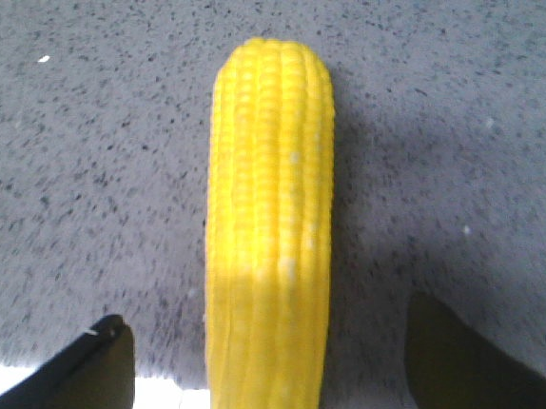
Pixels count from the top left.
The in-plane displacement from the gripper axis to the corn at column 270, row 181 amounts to 1 millimetre left and 25 millimetres up.
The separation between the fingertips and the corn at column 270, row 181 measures 66 millimetres.
